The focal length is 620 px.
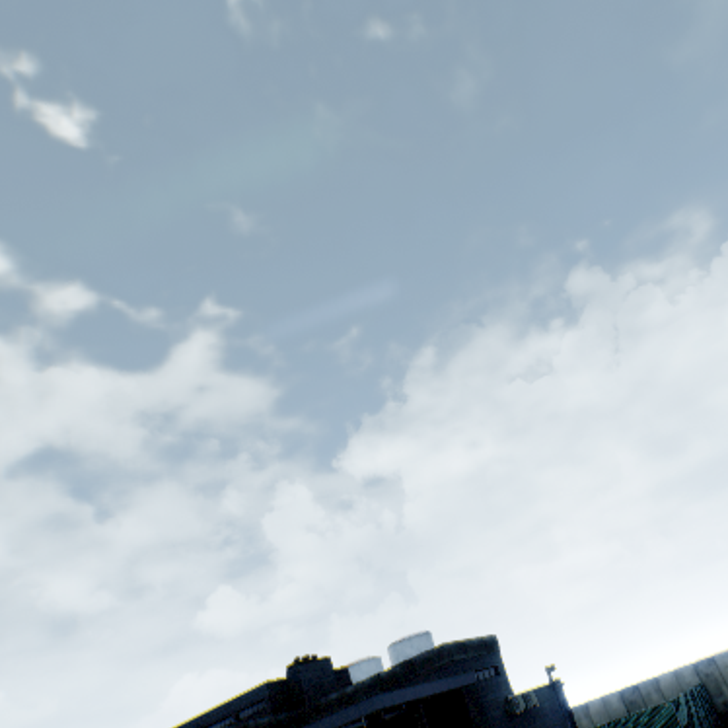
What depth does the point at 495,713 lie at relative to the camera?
2211 cm

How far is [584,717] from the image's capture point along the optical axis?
36.9 meters

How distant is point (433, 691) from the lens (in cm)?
1915

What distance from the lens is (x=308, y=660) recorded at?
91.3ft

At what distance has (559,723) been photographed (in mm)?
24677

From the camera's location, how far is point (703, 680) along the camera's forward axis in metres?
33.1

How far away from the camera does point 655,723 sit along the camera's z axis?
94.7 ft
